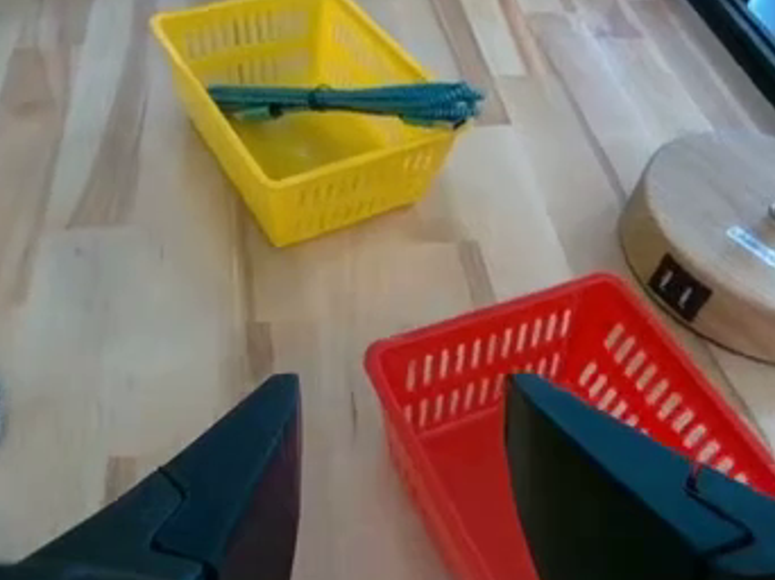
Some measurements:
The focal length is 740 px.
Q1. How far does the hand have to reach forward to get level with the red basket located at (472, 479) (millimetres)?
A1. ~150 millimetres

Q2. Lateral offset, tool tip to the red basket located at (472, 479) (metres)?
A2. Right by 0.037 metres

